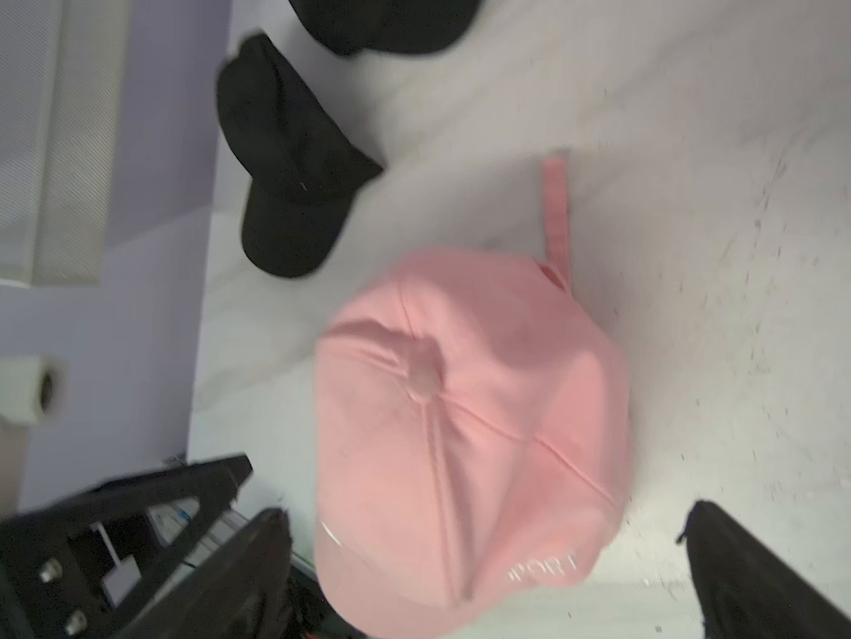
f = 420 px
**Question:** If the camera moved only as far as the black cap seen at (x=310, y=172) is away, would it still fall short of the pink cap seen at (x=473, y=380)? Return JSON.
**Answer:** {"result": "no"}

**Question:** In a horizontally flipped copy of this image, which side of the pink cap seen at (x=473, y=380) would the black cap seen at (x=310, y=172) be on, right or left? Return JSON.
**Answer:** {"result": "right"}

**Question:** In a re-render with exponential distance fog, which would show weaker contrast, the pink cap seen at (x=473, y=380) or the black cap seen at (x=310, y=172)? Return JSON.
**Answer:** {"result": "the black cap"}

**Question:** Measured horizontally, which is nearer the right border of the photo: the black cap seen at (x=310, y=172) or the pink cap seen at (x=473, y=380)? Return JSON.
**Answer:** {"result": "the pink cap"}

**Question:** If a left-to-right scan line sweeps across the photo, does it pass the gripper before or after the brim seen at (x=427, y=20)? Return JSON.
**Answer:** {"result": "after"}

